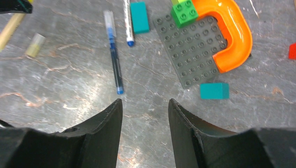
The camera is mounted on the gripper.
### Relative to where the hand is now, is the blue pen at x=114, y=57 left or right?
left

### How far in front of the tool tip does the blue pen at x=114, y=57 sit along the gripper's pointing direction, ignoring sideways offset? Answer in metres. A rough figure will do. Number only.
0.11

